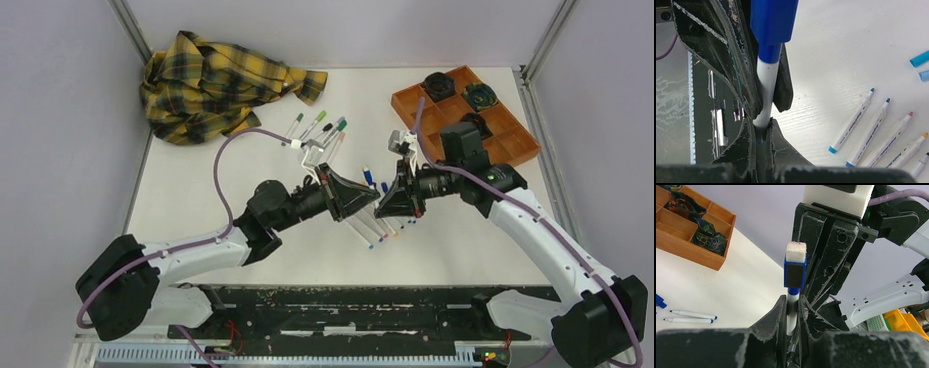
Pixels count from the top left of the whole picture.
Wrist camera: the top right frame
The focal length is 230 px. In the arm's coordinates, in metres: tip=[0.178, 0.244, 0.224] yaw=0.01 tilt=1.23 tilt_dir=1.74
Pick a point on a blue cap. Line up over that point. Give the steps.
Blue cap: pixel (775, 9)
Going straight down, the gripper lands at: (823, 147)
Error right in the picture ≈ 0.042 m (measured in the arm's xy plane; from this camera angle, the point appears left of the landing spot)
Error up in the picture ≈ 0.018 m
Picture right, in the arm's axes = (cos(yaw), sin(yaw)) = (cos(0.01), sin(0.01)) = (1.000, 0.010)
Picture up, in the arm's axes = (-sin(yaw), cos(yaw)) = (-0.010, 1.000)
Move = error right · picture right + error up · picture up = 0.042 · (1.000, 0.010) + 0.018 · (-0.010, 1.000) = (0.042, 0.018) m
New position = tip + move = (0.178, 0.244) + (0.042, 0.018) = (0.220, 0.262) m
Distance to move = √(0.042² + 0.018²) = 0.046 m
Already lined up (within 0.02 m)? 0.046 ≥ 0.02, so no
